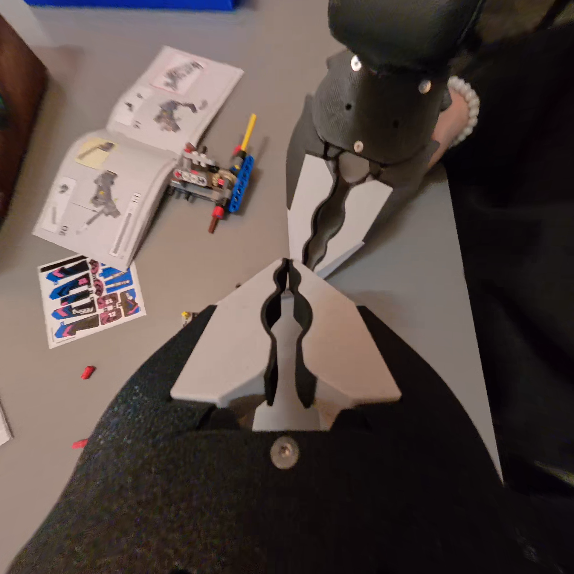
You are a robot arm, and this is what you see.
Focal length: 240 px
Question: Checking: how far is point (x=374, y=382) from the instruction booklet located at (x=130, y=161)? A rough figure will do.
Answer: Approximately 29 centimeters.

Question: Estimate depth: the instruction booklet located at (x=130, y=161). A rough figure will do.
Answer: Its depth is about 23 centimeters.

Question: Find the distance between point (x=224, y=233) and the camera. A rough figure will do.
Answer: Roughly 24 centimeters.

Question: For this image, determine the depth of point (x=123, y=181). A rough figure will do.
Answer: It's roughly 23 centimeters from the lens.

